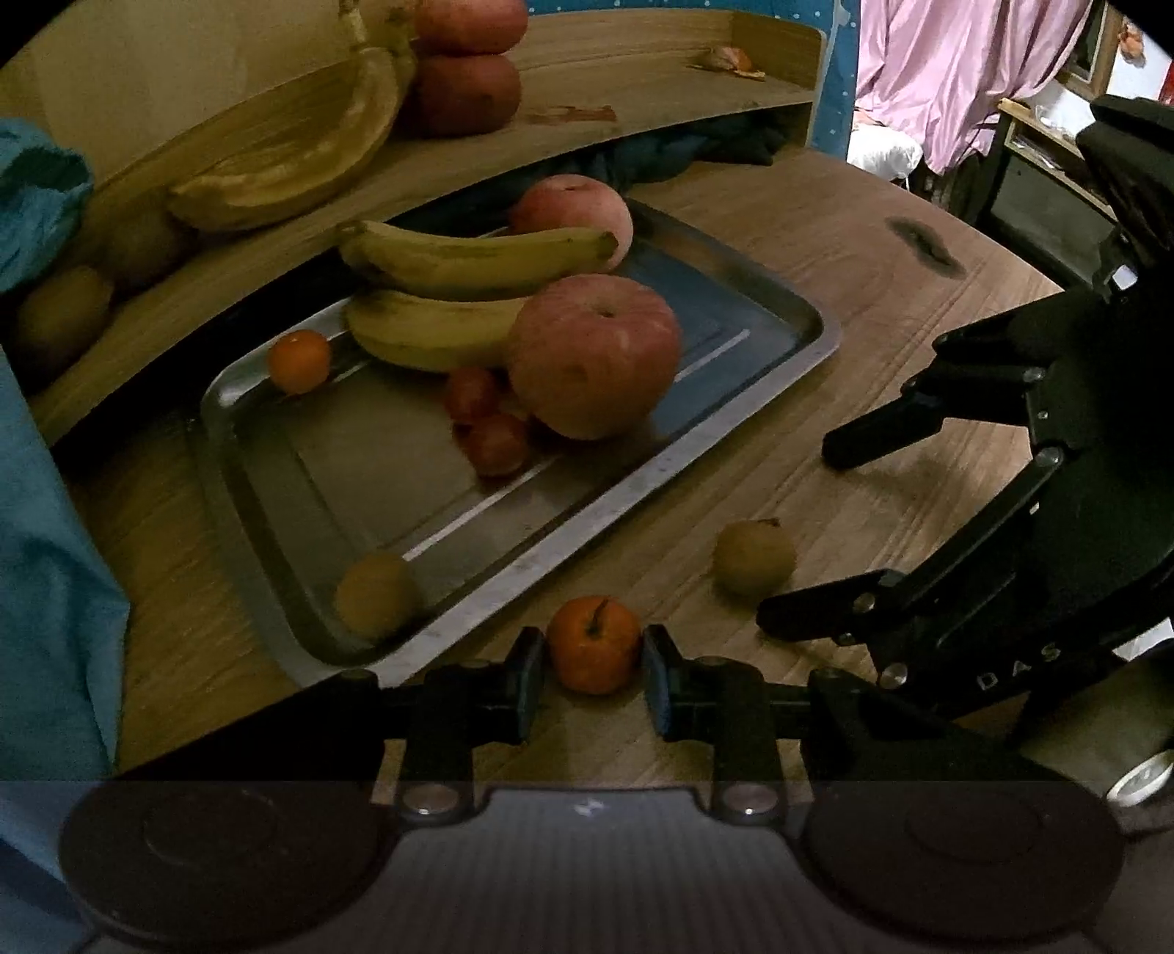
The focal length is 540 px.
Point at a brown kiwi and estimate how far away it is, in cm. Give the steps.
Pixel: (755, 557)
Edges: (714, 584), (788, 534)
Apparent size = √((788 − 714)² + (584 − 534)²) = 89 px
Physical size ≈ 3.0 cm
Distance from the camera = focal length × physical size ÷ apparent size = 540 × 3.0 ÷ 89 = 18.2 cm
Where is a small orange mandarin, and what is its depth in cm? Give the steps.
Pixel: (594, 645)
Edges: (594, 595), (594, 696)
Apparent size = 696 − 595 = 101 px
Physical size ≈ 3.0 cm
Distance from the camera = focal length × physical size ÷ apparent size = 540 × 3.0 ÷ 101 = 16.0 cm
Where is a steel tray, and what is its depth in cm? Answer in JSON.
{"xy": [242, 470], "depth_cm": 20.9}
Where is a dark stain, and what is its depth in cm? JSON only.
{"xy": [924, 242], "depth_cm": 33.5}
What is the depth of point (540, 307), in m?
0.184
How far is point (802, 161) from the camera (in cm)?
40.9
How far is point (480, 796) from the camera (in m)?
0.059
